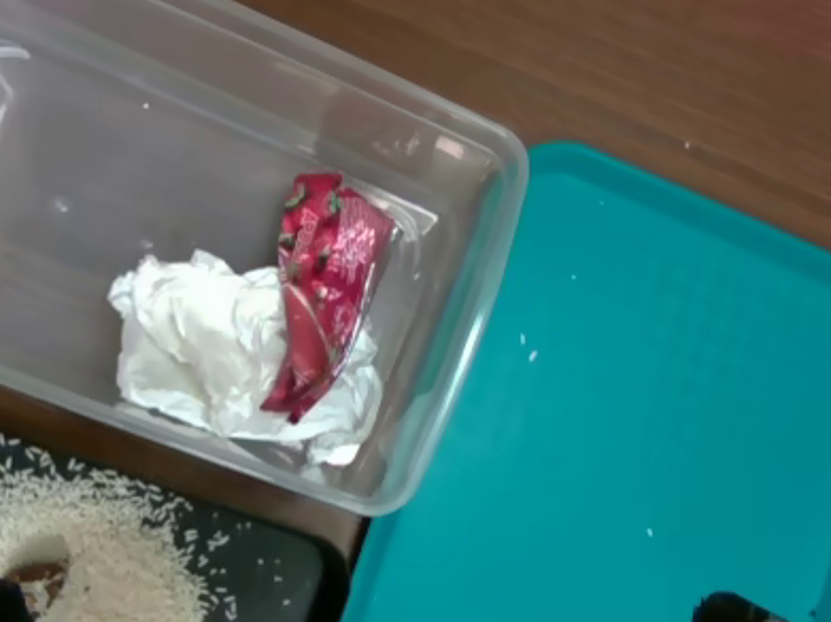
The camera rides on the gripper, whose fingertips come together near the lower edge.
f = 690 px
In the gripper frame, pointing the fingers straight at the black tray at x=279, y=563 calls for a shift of 5cm left and 19cm down.
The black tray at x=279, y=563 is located 30cm from the end effector's fingertips.
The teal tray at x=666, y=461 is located 37cm from the end effector's fingertips.
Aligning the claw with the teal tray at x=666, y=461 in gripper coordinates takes 18cm right and 16cm down.
